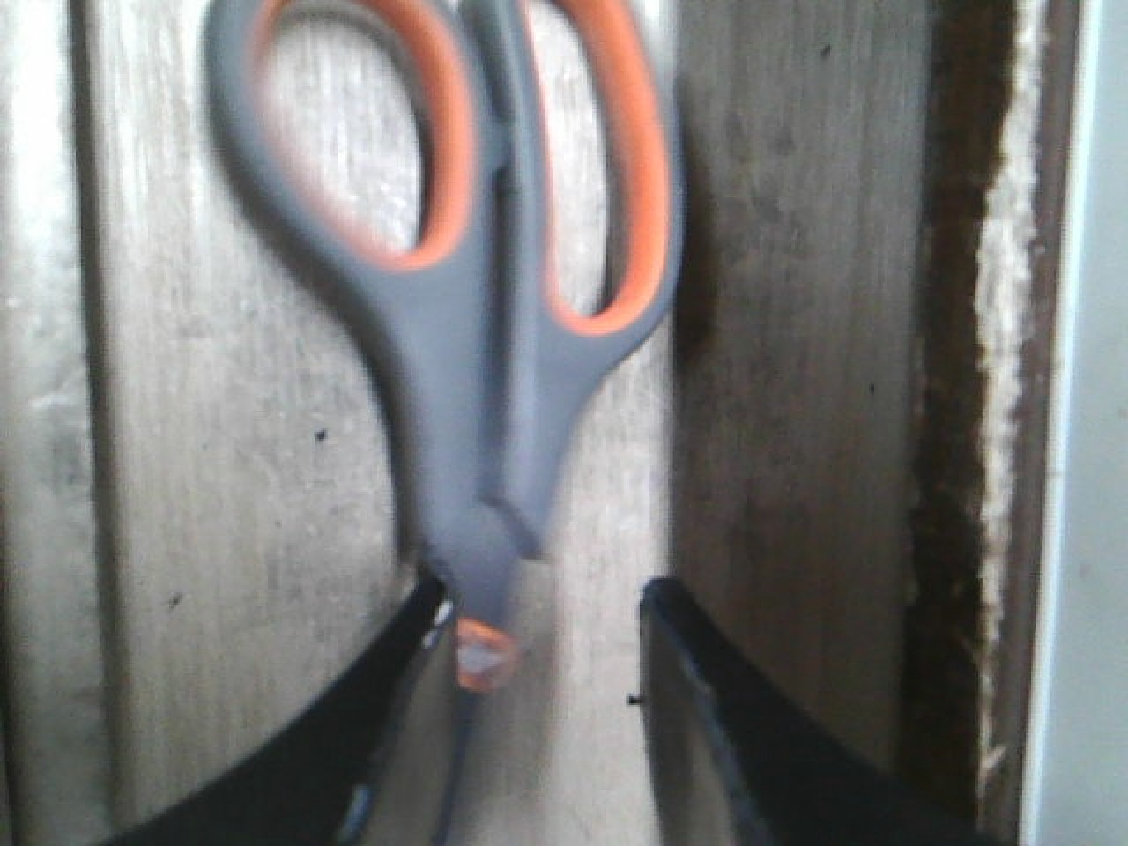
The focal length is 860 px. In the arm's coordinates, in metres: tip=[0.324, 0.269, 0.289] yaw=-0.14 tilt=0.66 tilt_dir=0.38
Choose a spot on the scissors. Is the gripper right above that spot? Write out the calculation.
Scissors: at (487, 365)
Where the gripper would land: (447, 583)
Gap right in the picture ≈ 0.006 m
Gap up in the picture ≈ 0.037 m
Picture right, in the arm's axes = (cos(yaw), sin(yaw)) = (cos(-0.14), sin(-0.14)) = (0.990, -0.140)
Picture up, in the arm's axes = (-sin(yaw), cos(yaw)) = (0.140, 0.990)
Move = gap right × picture right + gap up × picture up = 0.006 × (0.990, -0.140) + 0.037 × (0.140, 0.990) = (0.011, 0.036) m
Goal = tip + move = (0.324, 0.269) + (0.011, 0.036) = (0.335, 0.305) m
Distance to move = √(0.011² + 0.036²) = 0.038 m
Lined up (within 0.02 m)? 0.038 ≥ 0.02, so no
